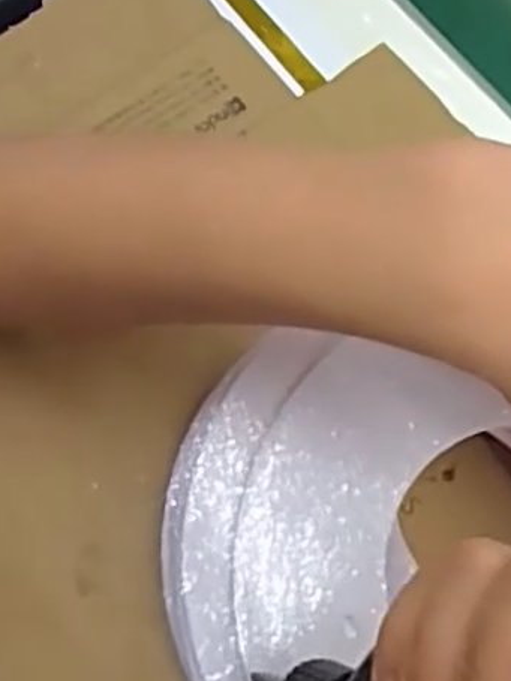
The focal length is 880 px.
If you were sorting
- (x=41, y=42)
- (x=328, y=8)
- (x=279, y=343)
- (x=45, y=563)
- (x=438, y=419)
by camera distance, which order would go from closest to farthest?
1. (x=438, y=419)
2. (x=279, y=343)
3. (x=45, y=563)
4. (x=41, y=42)
5. (x=328, y=8)

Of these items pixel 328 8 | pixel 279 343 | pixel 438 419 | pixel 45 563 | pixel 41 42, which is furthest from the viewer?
pixel 328 8

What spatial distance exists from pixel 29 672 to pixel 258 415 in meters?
0.140

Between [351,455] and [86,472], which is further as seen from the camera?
[86,472]

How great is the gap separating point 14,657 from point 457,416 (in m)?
0.197

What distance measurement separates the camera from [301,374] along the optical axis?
31.8 centimetres

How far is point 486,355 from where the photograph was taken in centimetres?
22.5

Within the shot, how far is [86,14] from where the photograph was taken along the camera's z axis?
0.427m

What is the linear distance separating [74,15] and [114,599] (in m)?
0.277

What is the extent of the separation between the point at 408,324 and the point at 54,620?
0.699 ft

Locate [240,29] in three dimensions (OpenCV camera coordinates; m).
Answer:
(-0.007, -0.164, 0.449)

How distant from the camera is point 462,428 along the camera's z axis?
29.9 cm

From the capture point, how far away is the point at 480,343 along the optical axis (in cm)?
22.3

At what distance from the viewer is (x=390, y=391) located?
30.5 cm

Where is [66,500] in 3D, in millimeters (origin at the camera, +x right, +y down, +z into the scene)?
(-79, 66, 375)

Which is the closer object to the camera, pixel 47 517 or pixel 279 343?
pixel 279 343

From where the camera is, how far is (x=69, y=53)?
42.6 cm

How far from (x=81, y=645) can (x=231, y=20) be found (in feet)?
1.002

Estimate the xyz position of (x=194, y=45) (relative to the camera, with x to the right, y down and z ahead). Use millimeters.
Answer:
(-31, -150, 431)

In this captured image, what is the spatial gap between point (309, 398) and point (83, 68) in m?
0.221

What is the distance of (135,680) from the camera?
13.96 inches

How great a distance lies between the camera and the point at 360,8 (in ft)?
1.553

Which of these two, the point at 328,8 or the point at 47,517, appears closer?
the point at 47,517
